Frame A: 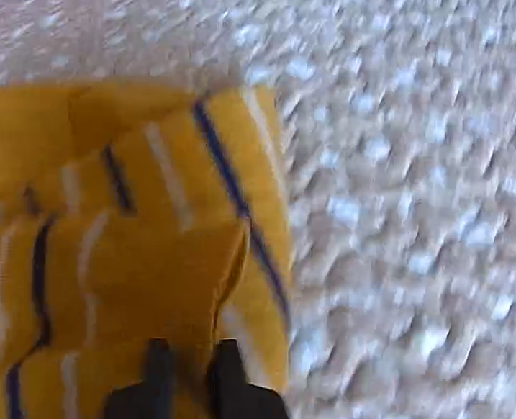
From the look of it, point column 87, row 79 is 0.211 meters from the camera.
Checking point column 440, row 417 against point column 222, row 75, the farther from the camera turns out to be point column 222, row 75.
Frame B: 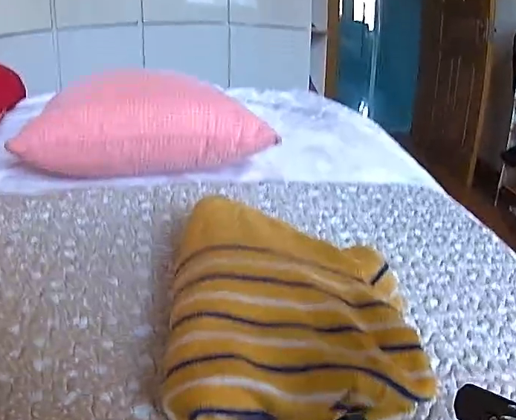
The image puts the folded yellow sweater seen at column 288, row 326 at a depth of 0.294 meters.
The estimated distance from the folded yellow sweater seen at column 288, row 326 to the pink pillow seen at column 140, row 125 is 0.478 meters.
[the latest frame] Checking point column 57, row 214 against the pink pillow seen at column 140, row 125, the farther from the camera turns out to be the pink pillow seen at column 140, row 125.
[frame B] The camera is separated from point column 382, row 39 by 3.134 meters.
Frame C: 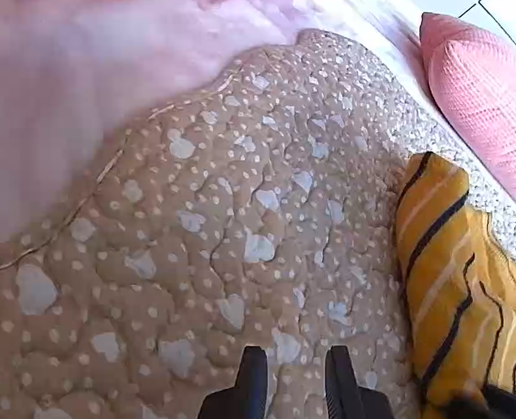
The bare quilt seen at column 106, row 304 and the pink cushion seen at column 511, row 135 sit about 0.522 meters from each other.
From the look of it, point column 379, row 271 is 0.217 meters from the camera.
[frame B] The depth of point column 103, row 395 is 0.293 meters.
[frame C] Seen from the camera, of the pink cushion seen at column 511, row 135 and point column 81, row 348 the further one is the pink cushion seen at column 511, row 135.
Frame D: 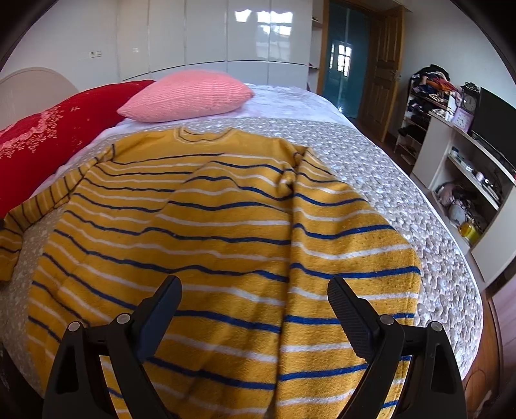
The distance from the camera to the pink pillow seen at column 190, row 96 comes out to 0.463 meters.
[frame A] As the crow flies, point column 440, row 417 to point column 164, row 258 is 0.102 meters.
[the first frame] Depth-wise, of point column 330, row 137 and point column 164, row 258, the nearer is point column 164, row 258.
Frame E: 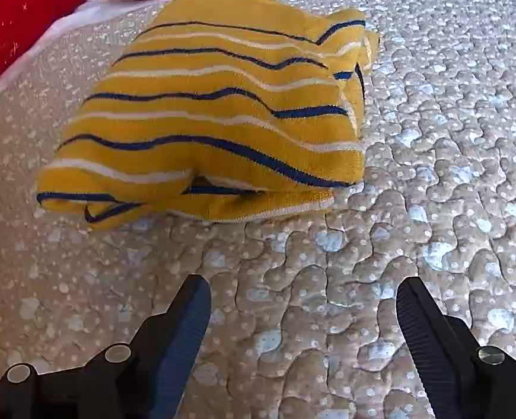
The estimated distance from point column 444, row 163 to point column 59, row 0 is 0.829 meters.
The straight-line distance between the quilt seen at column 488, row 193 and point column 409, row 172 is 0.043 meters.
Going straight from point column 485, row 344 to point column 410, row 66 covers 0.206 meters.
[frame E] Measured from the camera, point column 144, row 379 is 0.078 meters away.
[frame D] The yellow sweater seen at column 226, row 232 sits 0.191 meters from the camera.
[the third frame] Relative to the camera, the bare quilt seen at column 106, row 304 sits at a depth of 0.119 meters.
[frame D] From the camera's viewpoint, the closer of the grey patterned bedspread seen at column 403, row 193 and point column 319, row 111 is the grey patterned bedspread seen at column 403, row 193.
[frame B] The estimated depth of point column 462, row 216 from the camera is 0.698 meters.
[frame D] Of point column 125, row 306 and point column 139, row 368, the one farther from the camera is point column 125, row 306.
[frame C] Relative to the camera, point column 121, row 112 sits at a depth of 0.172 meters.
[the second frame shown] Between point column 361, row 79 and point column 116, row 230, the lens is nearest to point column 116, row 230.
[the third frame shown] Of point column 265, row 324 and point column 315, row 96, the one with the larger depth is point column 315, row 96.
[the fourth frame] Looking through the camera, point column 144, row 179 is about 0.273 meters away.
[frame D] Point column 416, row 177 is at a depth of 1.232 meters.
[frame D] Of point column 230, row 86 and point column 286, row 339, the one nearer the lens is point column 286, row 339.
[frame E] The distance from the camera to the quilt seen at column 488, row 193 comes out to 0.158 meters.
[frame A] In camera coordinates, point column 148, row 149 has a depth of 0.159 meters.
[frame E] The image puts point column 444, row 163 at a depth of 0.176 meters.
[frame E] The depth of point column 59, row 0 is 0.627 meters.
